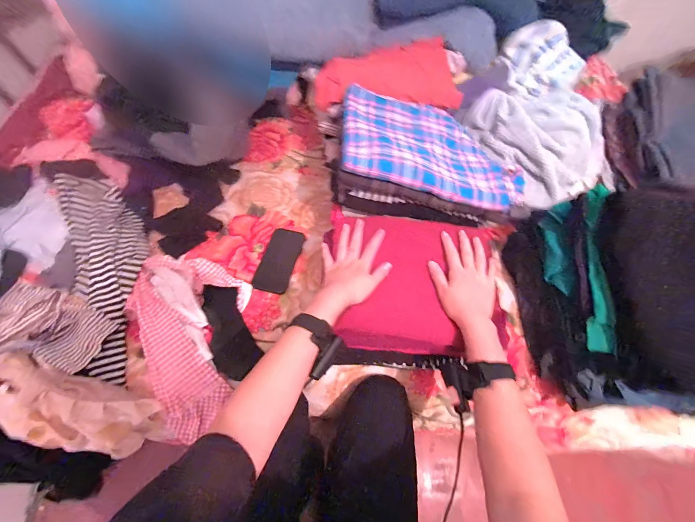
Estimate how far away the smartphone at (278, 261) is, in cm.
68.6
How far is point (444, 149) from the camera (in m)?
0.585
